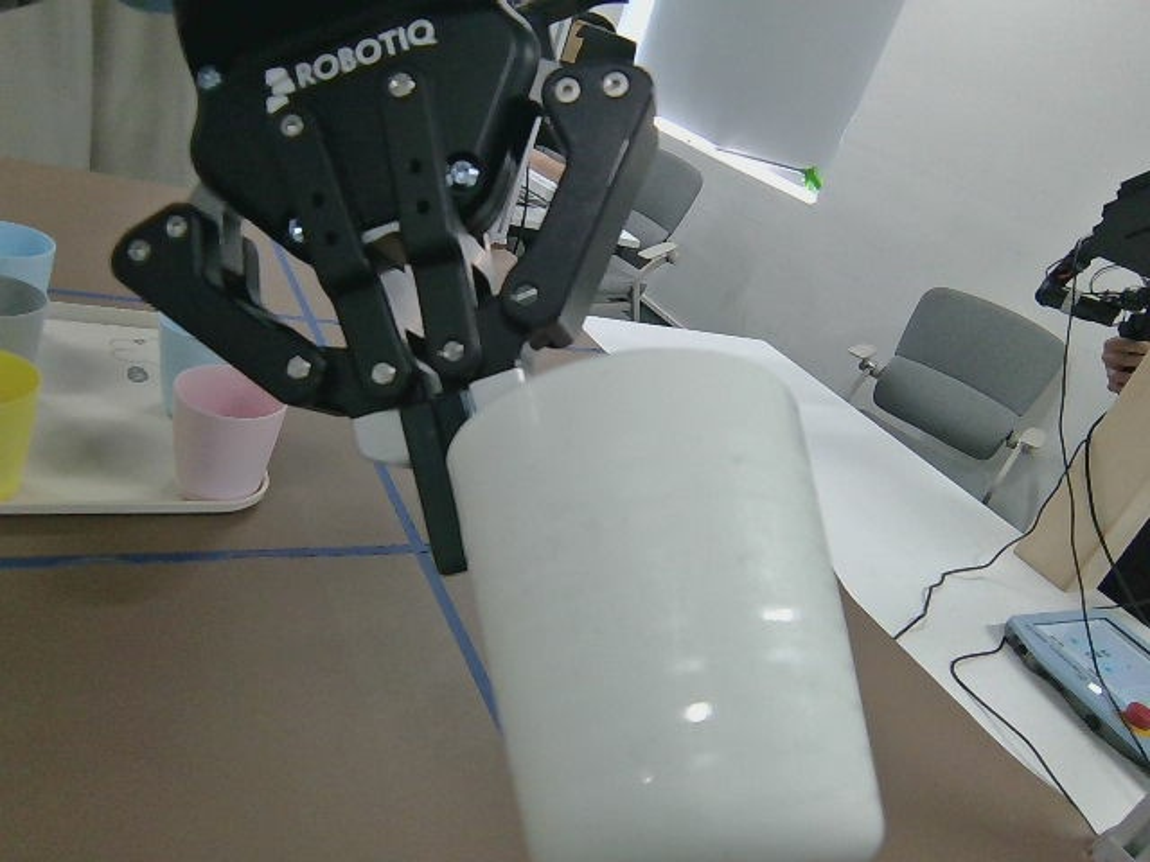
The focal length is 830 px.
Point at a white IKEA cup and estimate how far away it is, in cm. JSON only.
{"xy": [649, 561], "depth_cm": 14.8}
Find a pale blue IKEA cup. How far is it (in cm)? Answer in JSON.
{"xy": [182, 351], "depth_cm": 64.3}
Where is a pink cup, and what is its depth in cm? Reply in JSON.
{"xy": [225, 421], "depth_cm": 55.9}
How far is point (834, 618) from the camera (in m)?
0.162
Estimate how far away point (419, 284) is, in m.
0.195
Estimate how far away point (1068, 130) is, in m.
2.499
